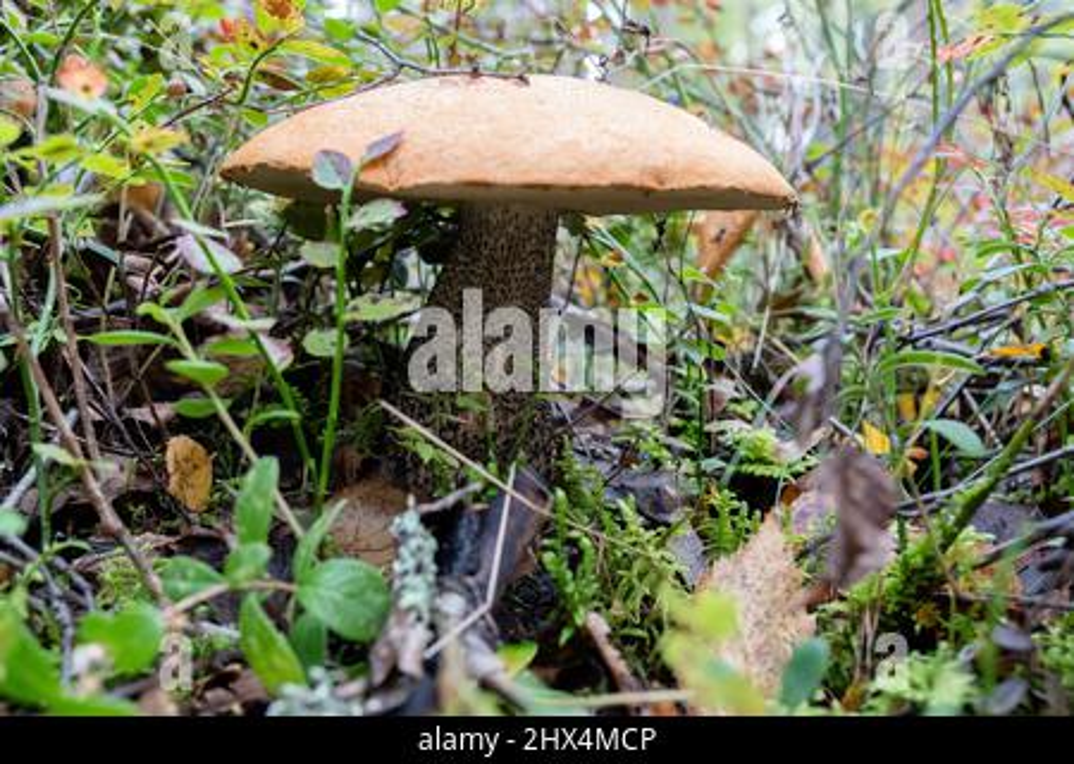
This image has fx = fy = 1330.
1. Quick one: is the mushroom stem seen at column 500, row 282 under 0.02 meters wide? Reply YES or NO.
NO
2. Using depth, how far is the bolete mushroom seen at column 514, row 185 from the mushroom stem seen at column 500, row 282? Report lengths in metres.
~0.096 meters
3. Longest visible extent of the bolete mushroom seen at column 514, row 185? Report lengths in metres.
~0.147 meters
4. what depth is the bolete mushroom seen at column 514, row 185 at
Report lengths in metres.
~0.323 meters
